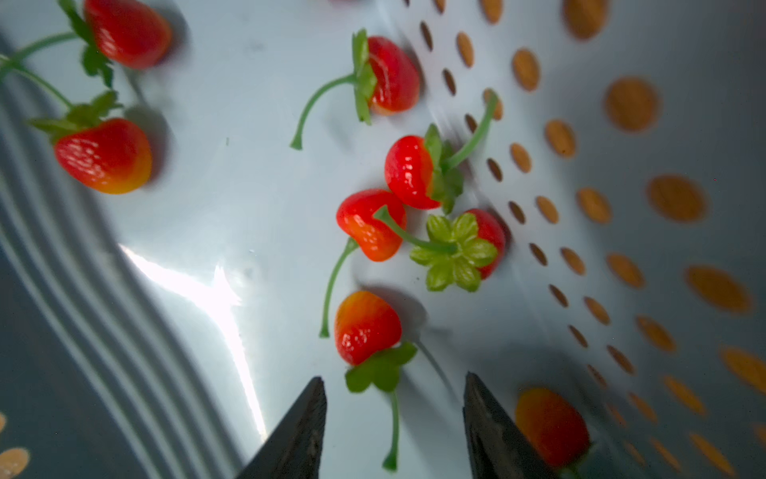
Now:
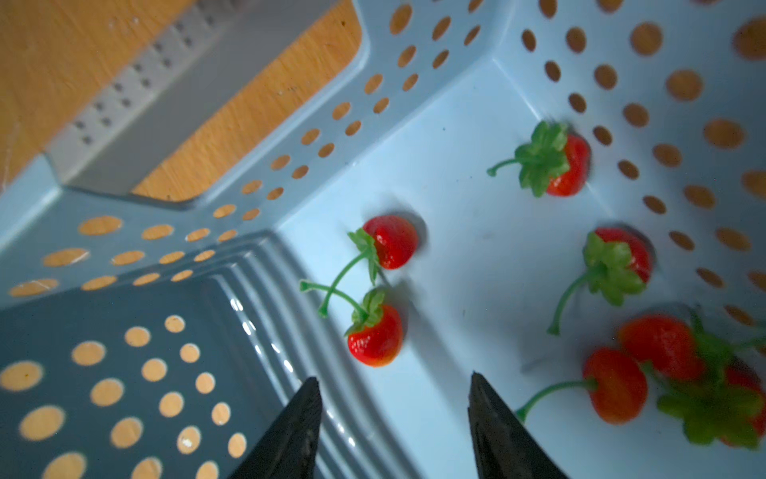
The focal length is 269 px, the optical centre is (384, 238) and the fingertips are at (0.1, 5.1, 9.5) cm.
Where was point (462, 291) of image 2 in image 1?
[228, 114]
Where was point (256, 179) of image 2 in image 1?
out of view
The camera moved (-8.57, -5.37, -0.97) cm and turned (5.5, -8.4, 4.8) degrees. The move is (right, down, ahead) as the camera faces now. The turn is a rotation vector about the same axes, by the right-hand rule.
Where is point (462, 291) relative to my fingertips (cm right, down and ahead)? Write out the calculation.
Same point in image 1: (228, 114)
Lens distortion: small
Without the rotation = (228, 114) rotated by (-5.5, 8.4, -4.8) degrees = (274, 162)
Disparity in x = 274 − 462 = -188 px
Pixels from centre = 274 − 384 = -110 px
Depth = (focal length × move right − pixels from centre × move ahead) ÷ disparity = (269 × (-8.57) − (-110) × (-0.97)) ÷ (-188) = (-2305.33 − 106.7) ÷ (-188) = -2412.03 ÷ (-188) = 12.8 cm
Right of the camera ≈ 3.8 cm
Down from the camera ≈ 2.4 cm
Offset = (right, down, depth) − fingertips = (3.8, 2.4, 12.8) − (0.1, 5.1, 9.5) = (3.7, -2.7, 3.3) cm
Between the fingers? no
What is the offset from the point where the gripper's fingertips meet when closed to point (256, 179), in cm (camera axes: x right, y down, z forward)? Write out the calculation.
Same point in image 1: out of view, so can't triangulate
Depth ≈ 9.9 cm
Right of the camera ≈ -4.7 cm
Down from the camera ≈ -2.0 cm
Offset = (right, down, depth) − fingertips = (-4.7, -2.0, 9.9) − (0.1, 5.1, 9.5) = (-4.8, -7.1, 0.4) cm
Between the fingers? no
